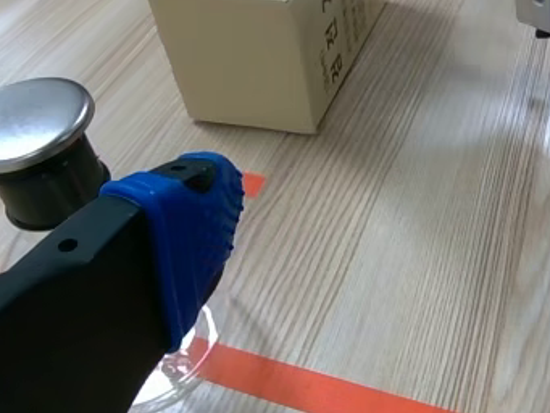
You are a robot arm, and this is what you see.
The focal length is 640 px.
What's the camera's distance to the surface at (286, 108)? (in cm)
It's about 41.6cm away.
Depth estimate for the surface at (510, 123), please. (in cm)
I'd estimate 39.6cm.
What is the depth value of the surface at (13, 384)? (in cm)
8.1cm.
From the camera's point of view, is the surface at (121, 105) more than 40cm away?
yes
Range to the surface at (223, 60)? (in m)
It's 0.405m away.
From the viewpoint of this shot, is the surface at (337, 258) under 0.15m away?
no
